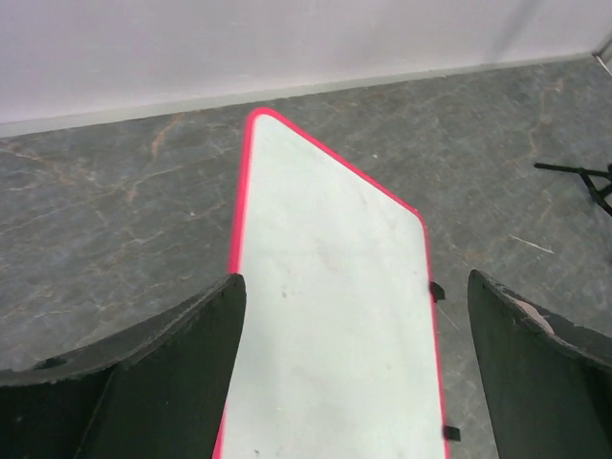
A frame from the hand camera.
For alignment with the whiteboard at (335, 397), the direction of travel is left.
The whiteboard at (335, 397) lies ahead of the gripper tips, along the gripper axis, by 21 millimeters.
